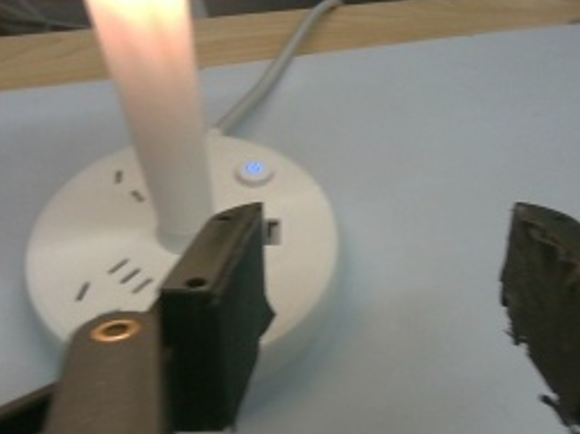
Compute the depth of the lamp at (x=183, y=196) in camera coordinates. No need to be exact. Approximately 17 centimeters.
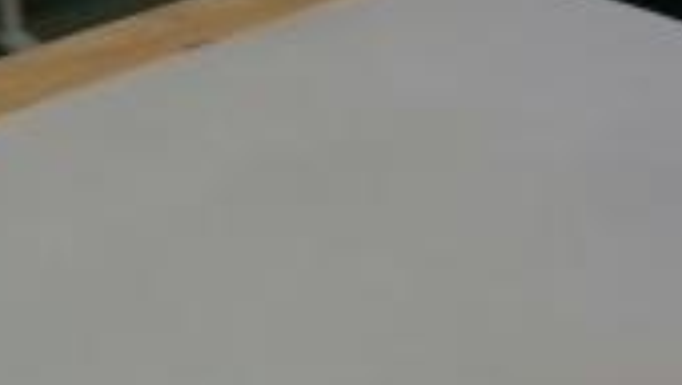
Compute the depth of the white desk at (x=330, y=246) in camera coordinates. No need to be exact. Approximately 37 centimeters.
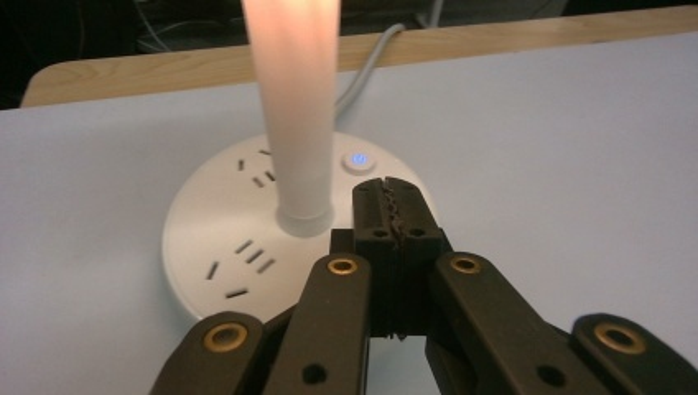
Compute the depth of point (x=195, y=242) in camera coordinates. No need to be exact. Approximately 14 centimeters.
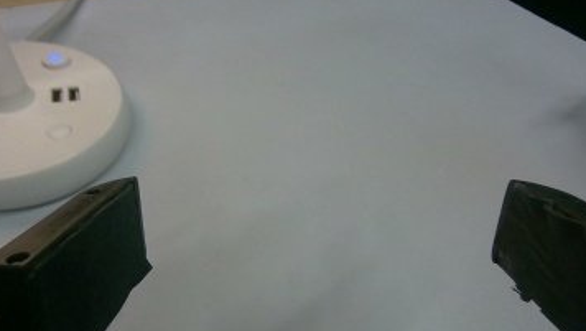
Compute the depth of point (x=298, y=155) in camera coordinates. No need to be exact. Approximately 25 centimeters.
